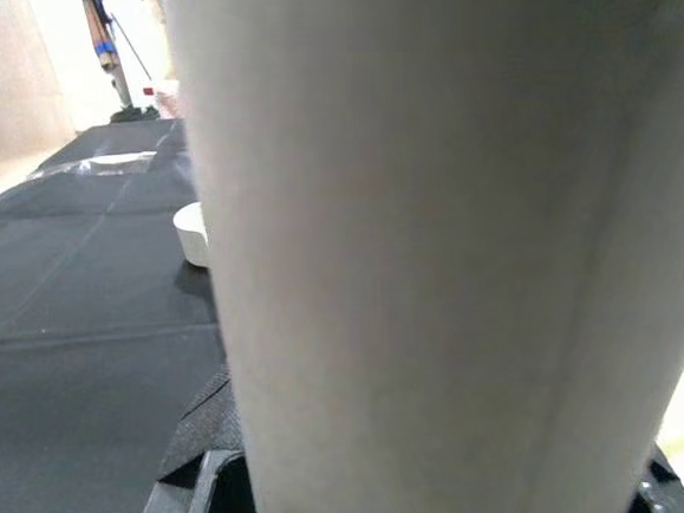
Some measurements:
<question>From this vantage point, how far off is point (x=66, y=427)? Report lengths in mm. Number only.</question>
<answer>273</answer>
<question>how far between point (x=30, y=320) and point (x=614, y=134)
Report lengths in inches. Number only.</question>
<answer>16.5</answer>
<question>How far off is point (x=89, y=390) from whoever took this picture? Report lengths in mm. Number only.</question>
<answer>296</answer>
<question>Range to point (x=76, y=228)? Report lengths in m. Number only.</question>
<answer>0.497</answer>
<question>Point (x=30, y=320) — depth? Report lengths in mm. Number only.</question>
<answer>362</answer>
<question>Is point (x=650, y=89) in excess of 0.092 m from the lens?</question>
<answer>Nope.</answer>
